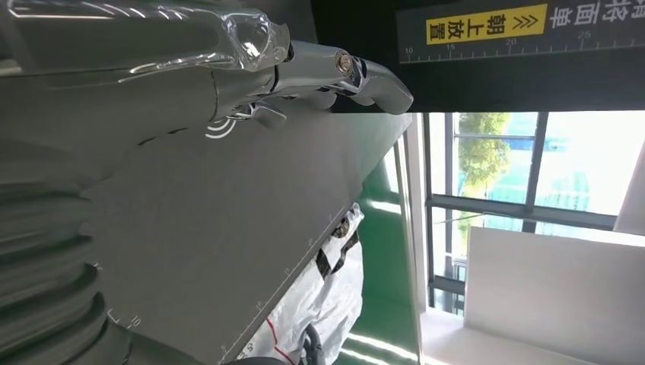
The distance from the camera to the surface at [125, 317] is 7.9 in.
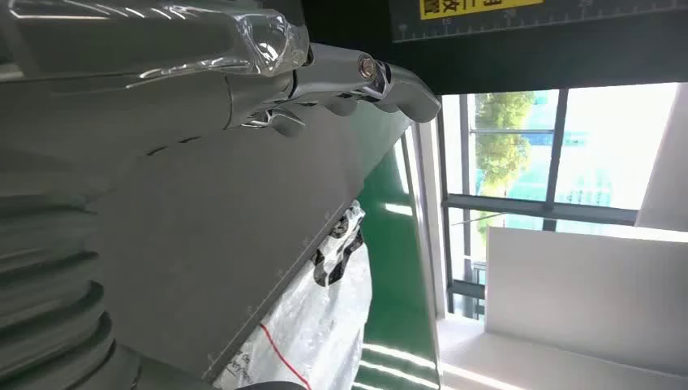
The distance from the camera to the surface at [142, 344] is 8.9 in.
